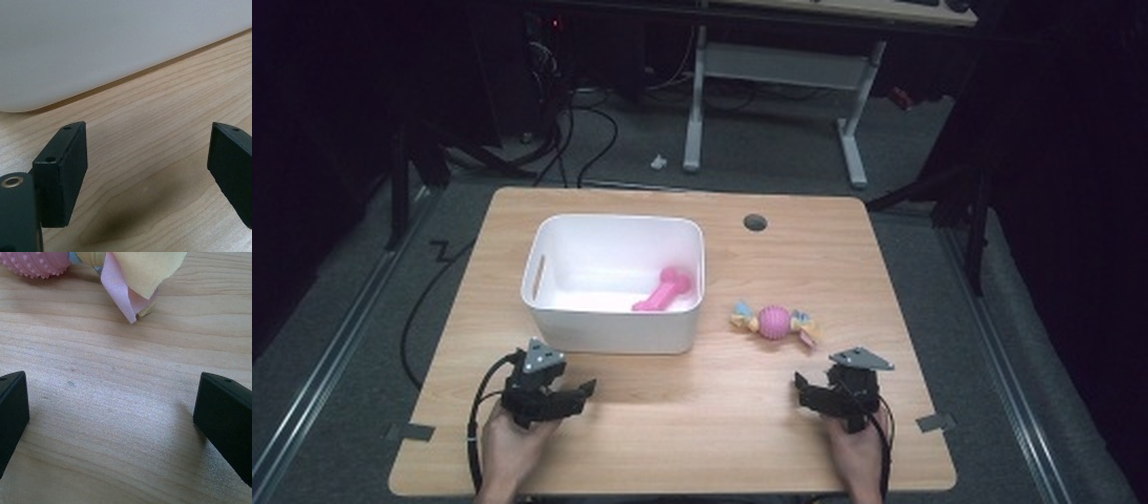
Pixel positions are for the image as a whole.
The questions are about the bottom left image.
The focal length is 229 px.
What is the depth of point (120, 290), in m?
0.11
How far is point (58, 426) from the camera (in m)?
0.10
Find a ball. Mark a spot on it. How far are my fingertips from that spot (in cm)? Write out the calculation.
Where the fingertips would meet: at (111, 391), depth ~ 11.2 cm
Ball: at (31, 262), depth ~ 12.0 cm
Ahead = object depth - fingertip depth = 12.0 - 11.2 = 0.8 cm
Right of the fingertips ~ -4.1 cm
Down from the fingertips ~ -6.7 cm
Straight-line distance = sqrt(ahead**2 + right**2 + down**2) = sqrt(0.8**2 + (-4.1)**2 + (-6.7)**2) = 7.9 cm
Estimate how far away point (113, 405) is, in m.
0.10
